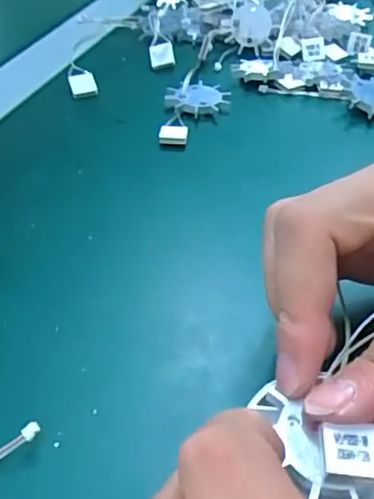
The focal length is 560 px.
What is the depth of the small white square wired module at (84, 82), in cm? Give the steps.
Opposite edges: (83, 70), (90, 96)
Actual size ≈ 1.7 cm
Size in pixels = √((90 − 83)² + (96 − 70)²) = 27 px
Depth = focal length × actual size ÷ size in pixels = 560 × 1.7 ÷ 27 = 35.3 cm
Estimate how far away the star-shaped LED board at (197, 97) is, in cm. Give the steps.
Opposite edges: (166, 89), (227, 106)
Actual size ≈ 4.0 cm
Size in pixels = √((227 − 166)² + (106 − 89)²) = 63 px
Depth = focal length × actual size ÷ size in pixels = 560 × 4.0 ÷ 63 = 35.6 cm
